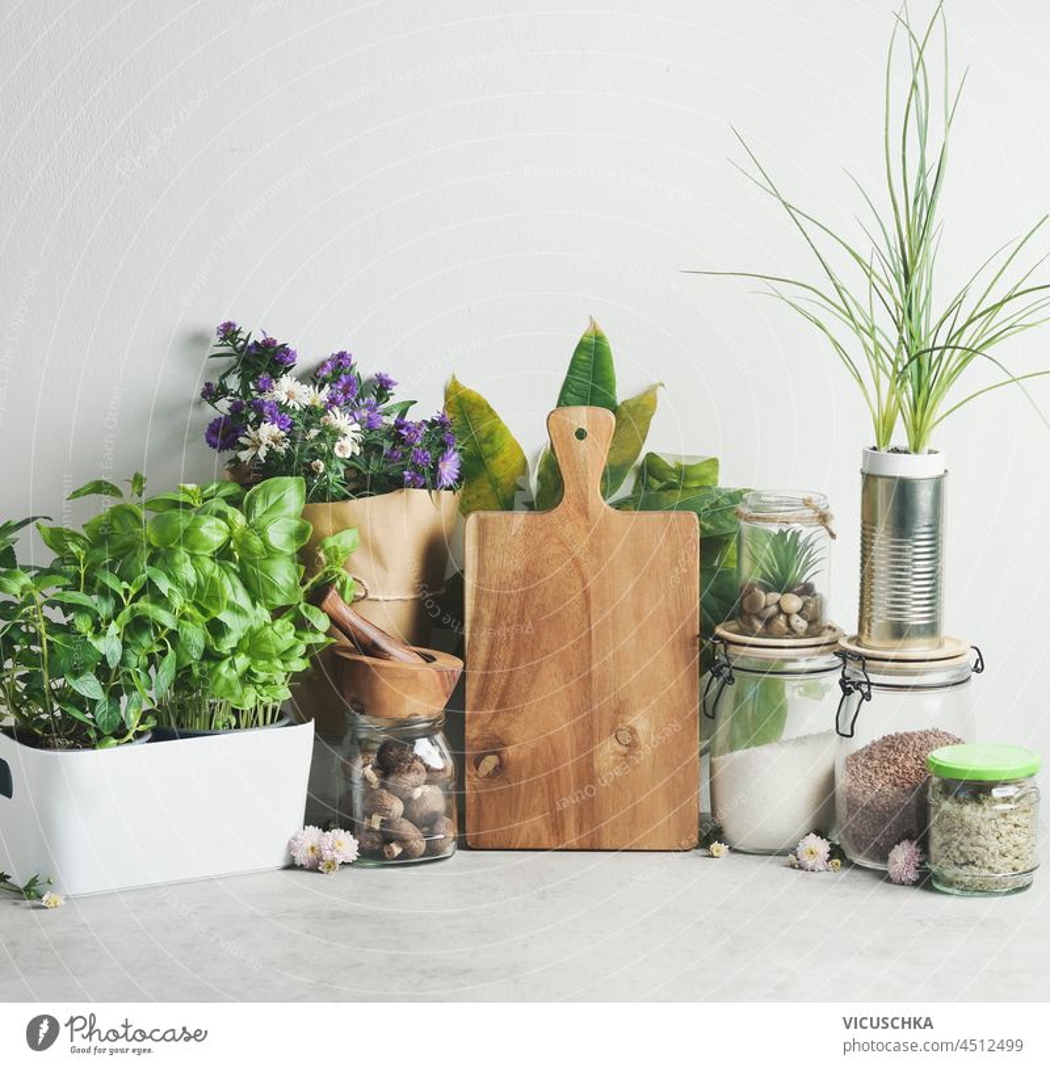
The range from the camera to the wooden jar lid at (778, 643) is 168.7cm.
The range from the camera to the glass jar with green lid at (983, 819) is 160.5cm.
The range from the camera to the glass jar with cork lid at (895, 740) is 167.0cm.
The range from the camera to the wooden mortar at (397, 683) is 166.3cm.
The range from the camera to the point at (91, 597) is 155.3cm.
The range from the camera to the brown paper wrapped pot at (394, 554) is 172.9cm.
